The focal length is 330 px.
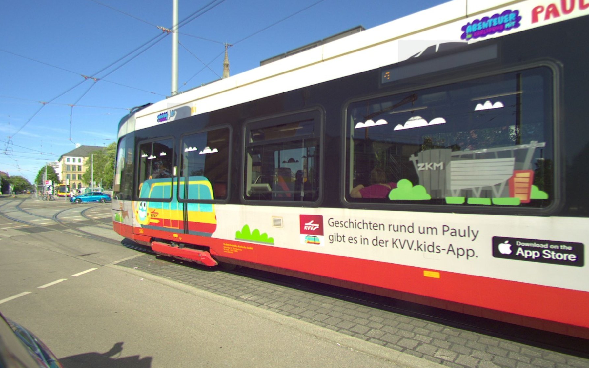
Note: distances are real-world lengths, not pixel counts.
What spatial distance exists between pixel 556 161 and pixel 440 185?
0.89 m

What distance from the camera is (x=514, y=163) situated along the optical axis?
2.81m

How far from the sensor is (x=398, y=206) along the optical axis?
11.3 feet

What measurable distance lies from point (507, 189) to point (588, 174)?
21.1 inches

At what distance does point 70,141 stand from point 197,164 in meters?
25.8

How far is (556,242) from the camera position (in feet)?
7.97

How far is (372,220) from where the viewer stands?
140 inches

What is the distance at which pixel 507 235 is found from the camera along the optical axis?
9.15 ft

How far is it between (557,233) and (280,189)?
117 inches

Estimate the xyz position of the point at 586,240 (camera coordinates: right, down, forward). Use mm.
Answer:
(2187, 410, 2443)

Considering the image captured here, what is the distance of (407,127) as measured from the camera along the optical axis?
347 centimetres

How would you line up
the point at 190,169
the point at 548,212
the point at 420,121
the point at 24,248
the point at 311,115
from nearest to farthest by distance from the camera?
the point at 548,212
the point at 420,121
the point at 311,115
the point at 190,169
the point at 24,248

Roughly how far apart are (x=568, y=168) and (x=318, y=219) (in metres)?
2.43

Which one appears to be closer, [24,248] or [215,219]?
[215,219]

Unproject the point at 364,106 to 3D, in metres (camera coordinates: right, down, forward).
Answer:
(0.79, -0.85, 3.69)

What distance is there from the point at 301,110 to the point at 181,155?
2.72m

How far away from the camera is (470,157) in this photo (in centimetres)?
304

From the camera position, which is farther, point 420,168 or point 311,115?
point 311,115

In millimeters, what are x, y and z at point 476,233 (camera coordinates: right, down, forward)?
(1618, 422, 2902)

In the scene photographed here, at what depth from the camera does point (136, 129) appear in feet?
24.4

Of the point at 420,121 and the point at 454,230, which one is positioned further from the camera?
the point at 420,121

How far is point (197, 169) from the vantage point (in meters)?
5.97

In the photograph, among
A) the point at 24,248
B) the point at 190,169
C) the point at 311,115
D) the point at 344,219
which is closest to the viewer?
the point at 344,219
